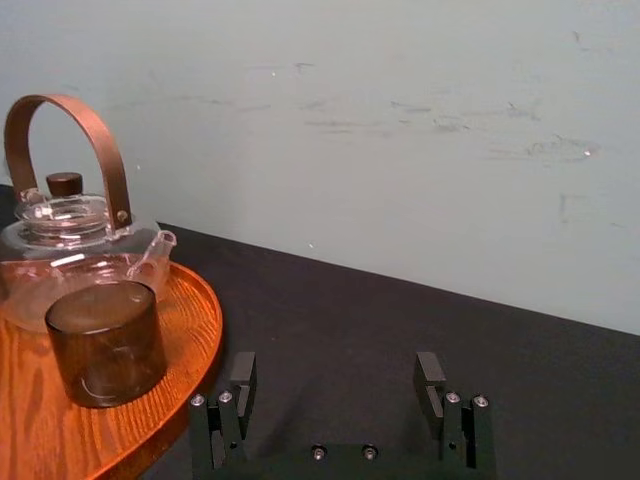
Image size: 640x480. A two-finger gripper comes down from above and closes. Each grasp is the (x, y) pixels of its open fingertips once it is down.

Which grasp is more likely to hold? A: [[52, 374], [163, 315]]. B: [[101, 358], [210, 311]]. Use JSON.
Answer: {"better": "A", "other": "finger_hits_object"}

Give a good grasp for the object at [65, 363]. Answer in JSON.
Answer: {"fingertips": [[33, 359], [175, 322]]}

